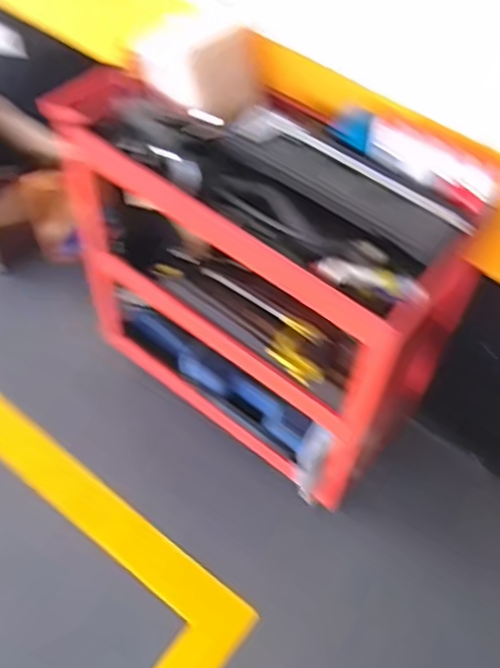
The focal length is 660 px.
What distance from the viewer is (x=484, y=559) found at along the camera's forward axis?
60.45 inches

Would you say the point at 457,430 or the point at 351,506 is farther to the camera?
the point at 351,506

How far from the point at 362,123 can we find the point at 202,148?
295mm

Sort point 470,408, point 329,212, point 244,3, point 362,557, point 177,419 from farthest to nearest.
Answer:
point 177,419, point 362,557, point 470,408, point 244,3, point 329,212

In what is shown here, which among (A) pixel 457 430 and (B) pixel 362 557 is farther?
(B) pixel 362 557

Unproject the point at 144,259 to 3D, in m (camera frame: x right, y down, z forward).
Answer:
(-0.221, -0.159, 1.411)

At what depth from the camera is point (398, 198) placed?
1073 mm

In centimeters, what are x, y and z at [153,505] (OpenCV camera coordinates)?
(-28.0, 50.2, 197.4)

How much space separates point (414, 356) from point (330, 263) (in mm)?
470

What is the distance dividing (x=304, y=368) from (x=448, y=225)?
0.370 m

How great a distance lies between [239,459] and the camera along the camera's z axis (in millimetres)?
1857

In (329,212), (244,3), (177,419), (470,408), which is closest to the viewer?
(329,212)

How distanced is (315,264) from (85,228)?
0.768m

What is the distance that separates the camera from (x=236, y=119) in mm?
1211

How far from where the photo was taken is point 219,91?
123.0 cm

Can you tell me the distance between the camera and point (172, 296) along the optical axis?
146.0 centimetres

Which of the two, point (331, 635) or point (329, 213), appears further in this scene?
point (331, 635)

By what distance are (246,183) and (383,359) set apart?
0.401 meters

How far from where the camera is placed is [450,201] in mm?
1092

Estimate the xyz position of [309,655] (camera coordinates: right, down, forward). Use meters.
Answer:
(0.158, 0.844, 1.748)

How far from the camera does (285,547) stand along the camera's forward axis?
1.814m

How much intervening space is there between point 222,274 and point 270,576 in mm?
915

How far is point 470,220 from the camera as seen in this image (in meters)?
1.035
